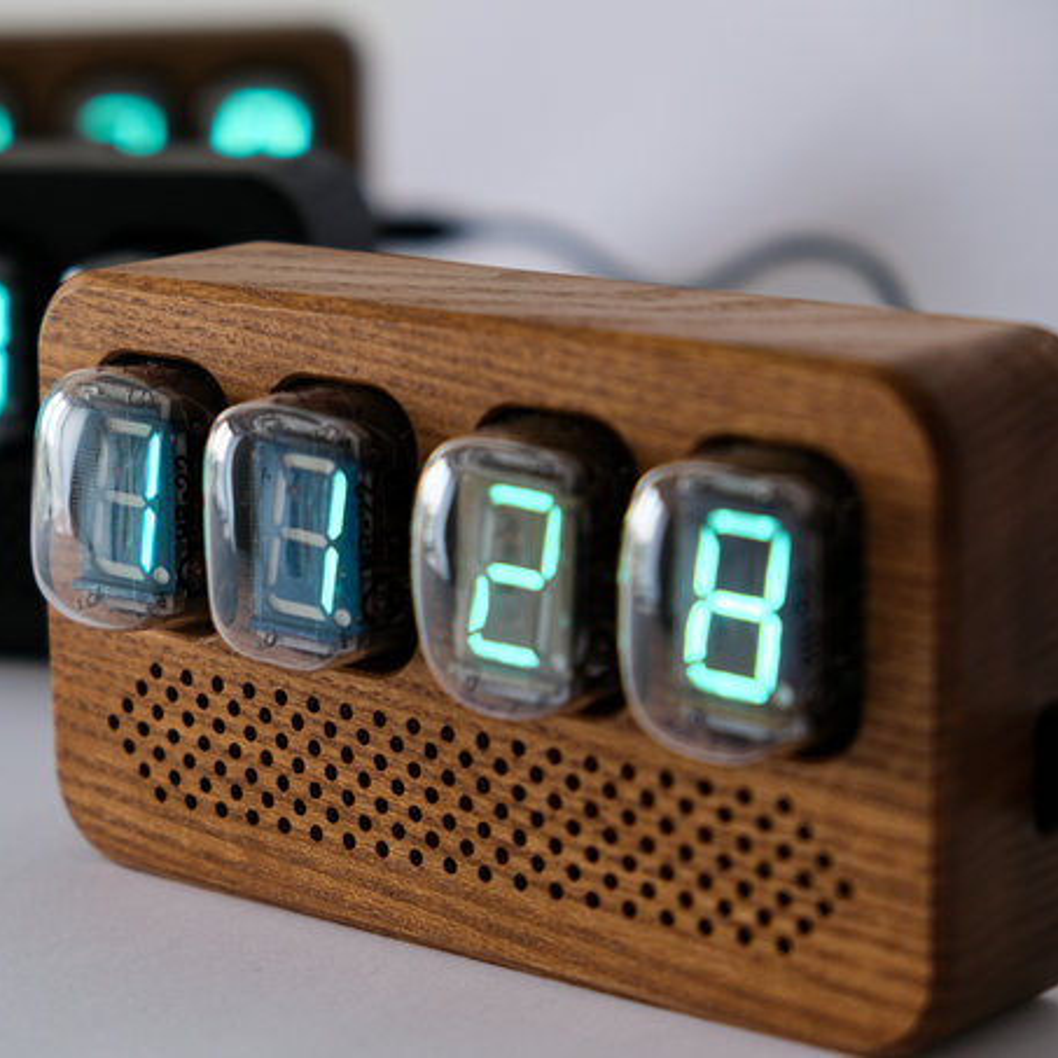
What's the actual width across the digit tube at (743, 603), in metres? 0.02 m
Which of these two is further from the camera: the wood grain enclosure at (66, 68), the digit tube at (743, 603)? the wood grain enclosure
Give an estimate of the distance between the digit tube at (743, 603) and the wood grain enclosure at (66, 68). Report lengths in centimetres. 43 cm
